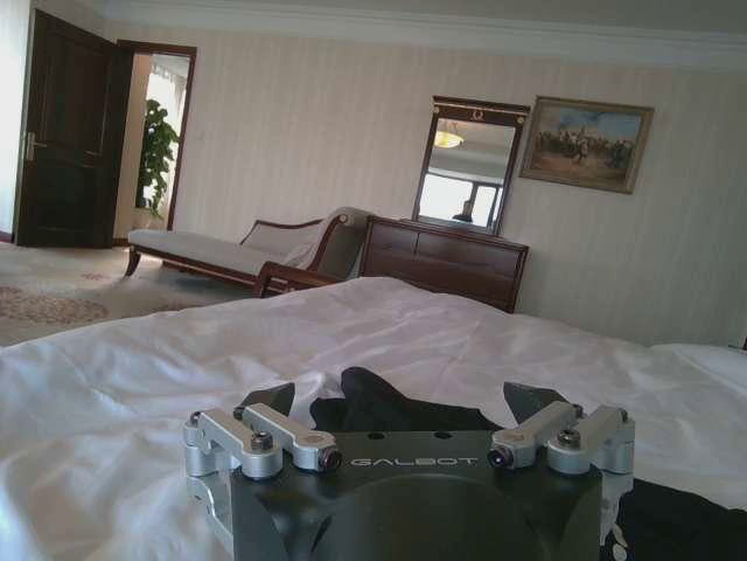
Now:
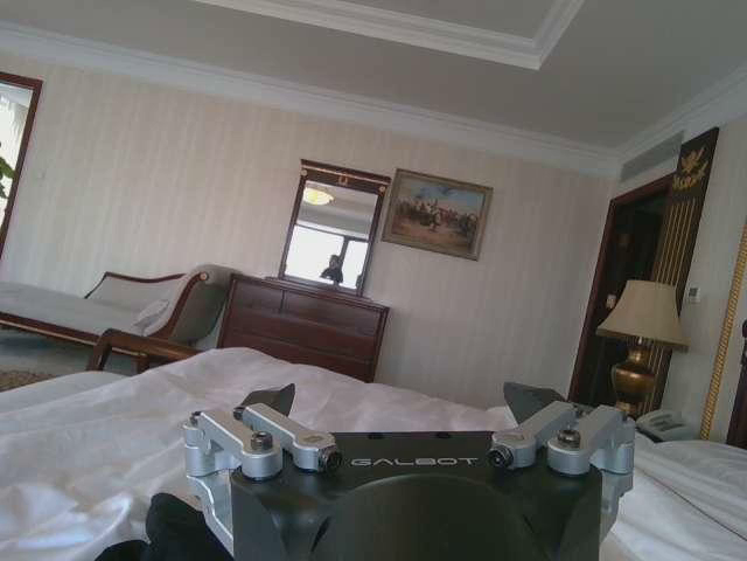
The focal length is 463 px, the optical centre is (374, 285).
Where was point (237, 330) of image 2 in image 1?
[374, 270]
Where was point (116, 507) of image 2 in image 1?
[310, 379]
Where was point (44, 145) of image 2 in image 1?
[201, 108]
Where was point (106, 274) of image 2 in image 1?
[257, 222]
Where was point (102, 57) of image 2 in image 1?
[243, 17]
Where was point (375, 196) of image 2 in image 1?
[512, 130]
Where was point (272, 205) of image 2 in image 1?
[404, 147]
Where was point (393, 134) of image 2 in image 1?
[533, 59]
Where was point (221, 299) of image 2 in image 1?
[359, 241]
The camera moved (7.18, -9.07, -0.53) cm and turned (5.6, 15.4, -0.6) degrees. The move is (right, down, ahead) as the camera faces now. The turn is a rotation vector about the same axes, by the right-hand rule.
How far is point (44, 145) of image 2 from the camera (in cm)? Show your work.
Same point in image 1: (201, 108)
Lens distortion: small
Corrected for the turn = (201, 108) rotated by (-5.6, -15.4, 0.6) degrees = (51, 133)
Shift in y = 133 − 145 = -12 px
Pixels from centre = 133 − 285 = -152 px
Depth = (focal length × move down − pixels from centre × move ahead) ÷ shift = (463 × (-9.07) − (-152) × (-0.53)) ÷ (-12) = (-4199.41 − 80.56) ÷ (-12) = -4279.97 ÷ (-12) = 356.7 cm
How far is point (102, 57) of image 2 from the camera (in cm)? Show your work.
Same point in image 1: (243, 17)
Lens distortion: small
Corrected for the turn = (243, 17) rotated by (-5.6, -15.4, 0.6) degrees = (108, 45)
Shift in y = 45 − 57 = -12 px
Pixels from centre = 45 − 285 = -240 px
Depth = (focal length × move down − pixels from centre × move ahead) ÷ shift = (463 × (-9.07) − (-240) × (-0.53)) ÷ (-12) = (-4199.41 − 127.2) ÷ (-12) = -4326.61 ÷ (-12) = 360.6 cm
